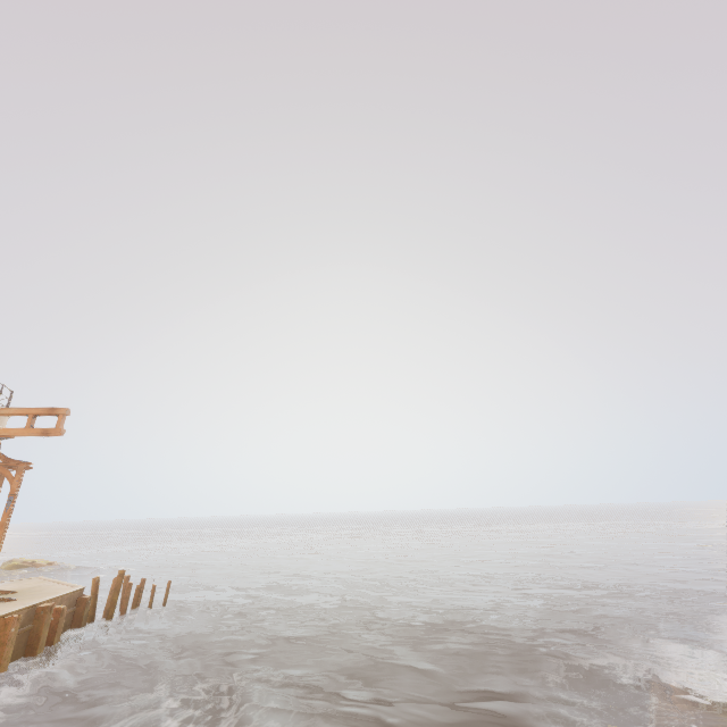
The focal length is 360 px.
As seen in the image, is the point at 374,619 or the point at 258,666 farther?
the point at 374,619

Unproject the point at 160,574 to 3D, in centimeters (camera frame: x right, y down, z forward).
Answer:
(-1968, 2045, 3528)

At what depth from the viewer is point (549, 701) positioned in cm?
1027

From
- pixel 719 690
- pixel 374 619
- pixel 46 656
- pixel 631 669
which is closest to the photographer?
pixel 719 690

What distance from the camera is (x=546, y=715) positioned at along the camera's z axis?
960 centimetres

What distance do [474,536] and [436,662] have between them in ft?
198

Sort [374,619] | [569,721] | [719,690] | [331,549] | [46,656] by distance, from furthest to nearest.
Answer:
[331,549]
[374,619]
[46,656]
[719,690]
[569,721]

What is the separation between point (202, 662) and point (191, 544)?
66.8 m

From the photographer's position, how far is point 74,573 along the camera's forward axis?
33625 mm

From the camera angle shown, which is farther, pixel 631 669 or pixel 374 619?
pixel 374 619

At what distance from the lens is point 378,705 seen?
33.9ft

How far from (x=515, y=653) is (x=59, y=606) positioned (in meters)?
17.5

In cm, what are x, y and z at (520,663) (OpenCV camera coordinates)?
(551, 1053, 1274)

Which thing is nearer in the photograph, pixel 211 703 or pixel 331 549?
pixel 211 703

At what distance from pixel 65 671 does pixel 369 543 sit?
170 feet

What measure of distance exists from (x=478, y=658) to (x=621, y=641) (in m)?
6.20

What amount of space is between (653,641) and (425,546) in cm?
4073

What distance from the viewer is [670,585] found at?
77.6 feet

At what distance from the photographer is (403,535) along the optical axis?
247 feet

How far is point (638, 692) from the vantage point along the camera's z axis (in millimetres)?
10594

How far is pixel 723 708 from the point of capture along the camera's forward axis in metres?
8.80

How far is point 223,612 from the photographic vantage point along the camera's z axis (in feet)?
67.8

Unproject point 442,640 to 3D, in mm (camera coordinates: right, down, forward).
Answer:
(3319, 11628, 15281)
